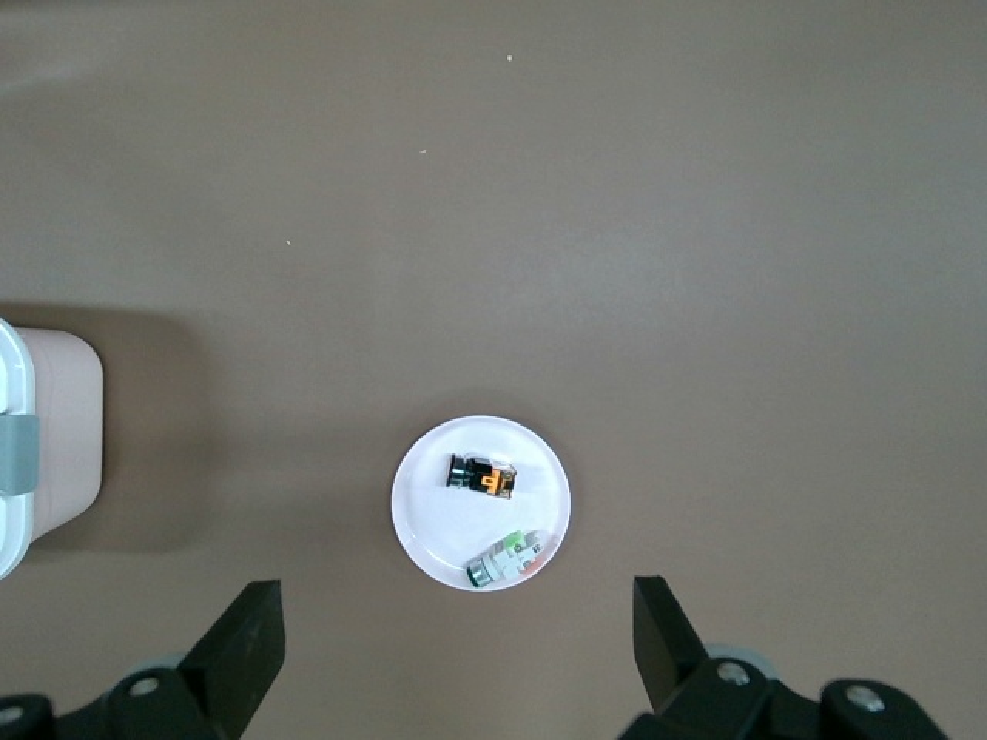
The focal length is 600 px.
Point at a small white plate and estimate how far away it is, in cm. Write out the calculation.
Position in the image: (443, 524)
Edge pixels: (396, 532), (561, 466)
Span in the image = √((561 − 396)² + (532 − 466)²) = 178 px
Actual span ≈ 18.4 cm
Depth = focal length × actual span / span in the image = 600 × 18.4 / 178 = 62.0 cm
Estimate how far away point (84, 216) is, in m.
0.616
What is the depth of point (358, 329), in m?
0.622
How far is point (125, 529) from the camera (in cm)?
63.6
